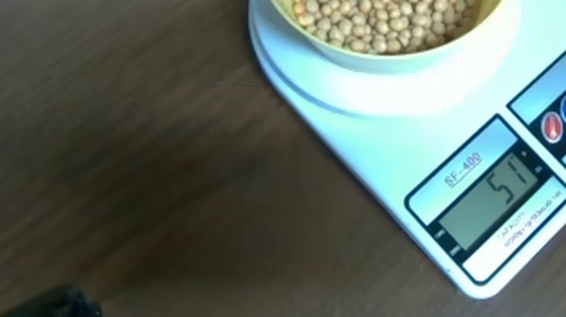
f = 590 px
1. Along the viewing direction, how far away is point (464, 6)? In mm, please. No need to be exact. Say it as you would aloud.
Two hundred seventy-six millimetres.
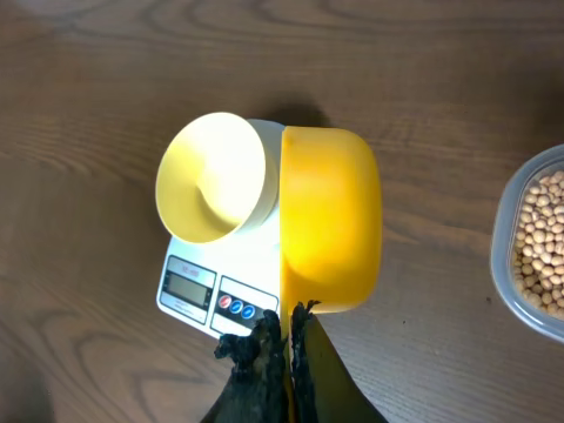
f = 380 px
2. Along the viewing direction, how far away is point (51, 206)? In mm, please. No need to be exact. Say it as you would aloud.
Five hundred sixty-one millimetres.
